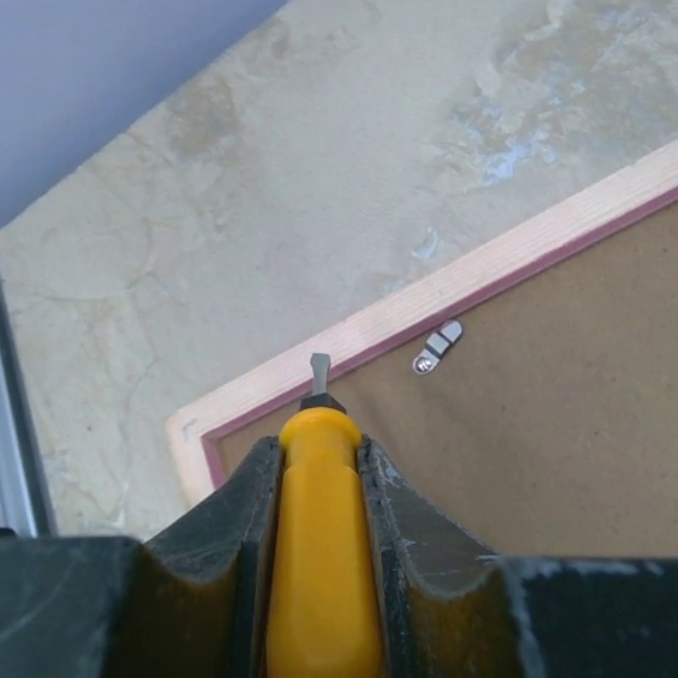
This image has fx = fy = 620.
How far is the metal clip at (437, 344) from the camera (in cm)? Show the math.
Actual size: about 2.3 cm
Endpoints: (415, 370), (457, 322)
Apparent size = sqrt((457 - 415)^2 + (370 - 322)^2) = 64 px
Depth = focal length * actual size / apparent size = 620 * 2.3 / 64 = 22.3 cm
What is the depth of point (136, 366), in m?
0.29
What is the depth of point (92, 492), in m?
0.28
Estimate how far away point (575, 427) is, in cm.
19.9
